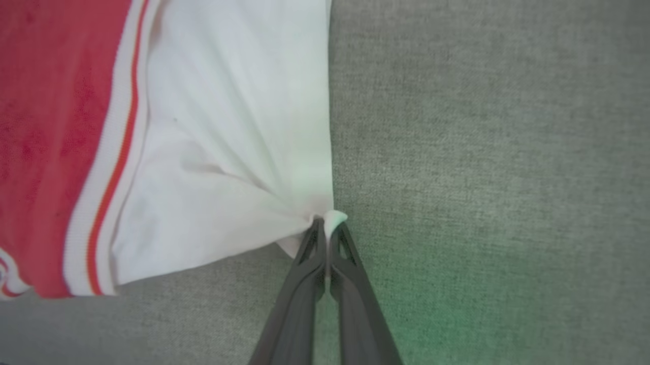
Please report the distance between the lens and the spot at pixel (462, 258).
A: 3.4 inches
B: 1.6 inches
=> A
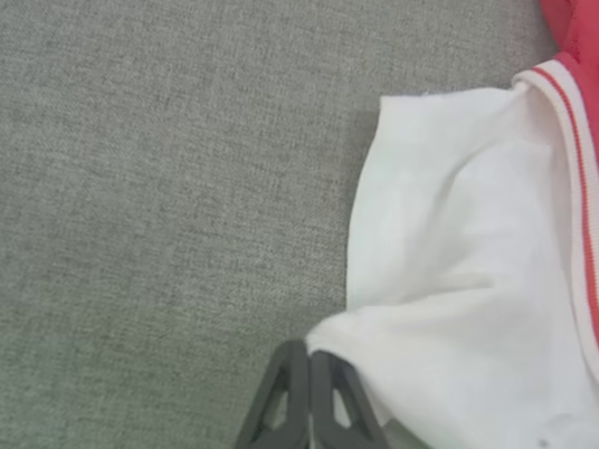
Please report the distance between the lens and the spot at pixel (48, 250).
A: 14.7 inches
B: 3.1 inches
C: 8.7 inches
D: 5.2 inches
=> D
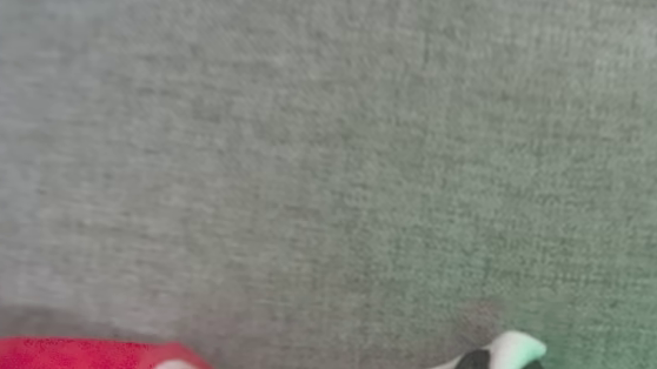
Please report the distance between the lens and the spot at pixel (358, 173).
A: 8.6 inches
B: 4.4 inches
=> B
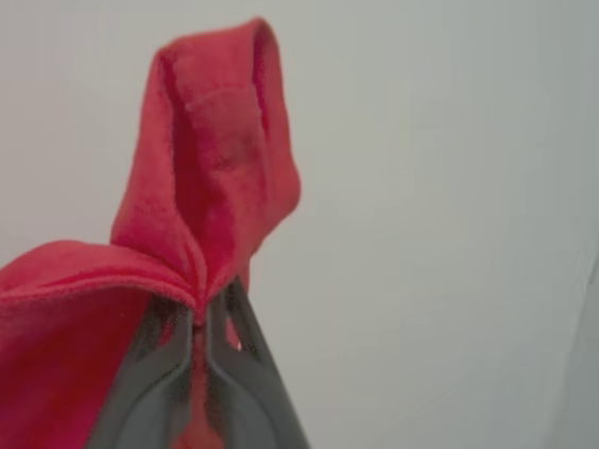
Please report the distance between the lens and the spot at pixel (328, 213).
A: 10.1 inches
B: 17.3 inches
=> A
